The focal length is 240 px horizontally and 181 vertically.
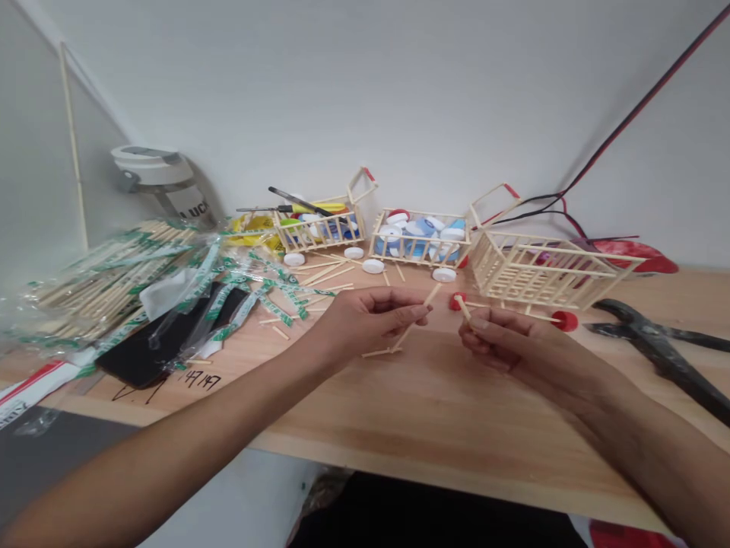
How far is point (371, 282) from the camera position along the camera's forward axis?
0.364 m

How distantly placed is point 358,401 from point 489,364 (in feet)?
0.438

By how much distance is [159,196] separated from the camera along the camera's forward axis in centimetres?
37.1

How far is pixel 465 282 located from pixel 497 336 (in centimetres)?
18.0

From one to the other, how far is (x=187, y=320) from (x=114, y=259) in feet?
0.457

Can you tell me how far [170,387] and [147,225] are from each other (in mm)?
295

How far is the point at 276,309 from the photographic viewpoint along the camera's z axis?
31.3 cm

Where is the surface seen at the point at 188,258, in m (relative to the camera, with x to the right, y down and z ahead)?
(-0.261, -0.030, 0.348)

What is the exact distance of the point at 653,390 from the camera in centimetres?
26.0

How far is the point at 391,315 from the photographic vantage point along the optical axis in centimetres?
21.8

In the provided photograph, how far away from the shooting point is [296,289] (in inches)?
13.20

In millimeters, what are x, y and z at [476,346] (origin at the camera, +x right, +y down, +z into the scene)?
(104, 89, 227)

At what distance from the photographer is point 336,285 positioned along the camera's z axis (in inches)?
13.99

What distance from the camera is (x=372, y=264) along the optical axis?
354 mm

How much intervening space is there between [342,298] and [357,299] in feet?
0.050

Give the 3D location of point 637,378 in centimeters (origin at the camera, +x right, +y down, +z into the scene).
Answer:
(29.4, 14.9, 27.1)

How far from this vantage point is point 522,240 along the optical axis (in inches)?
13.57
